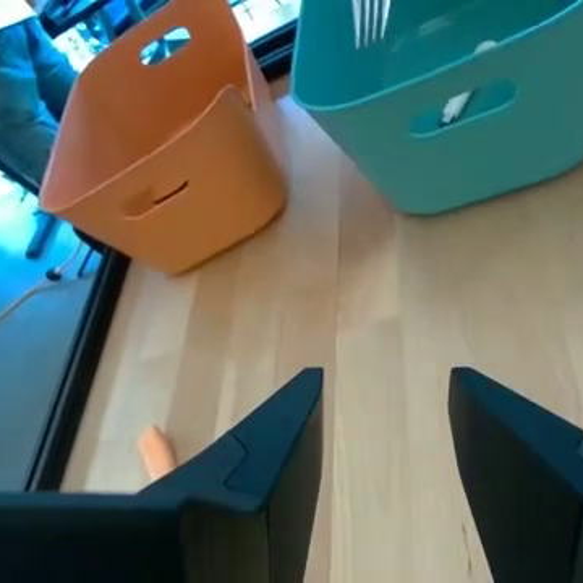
Question: Which way is the orange bin at (164, 180) from the gripper, left or right?
Answer: left

Question: how much further forward from the jaw tips to the orange bin at (164, 180)
(Unit: centimeters) Number only.
Answer: 30.1

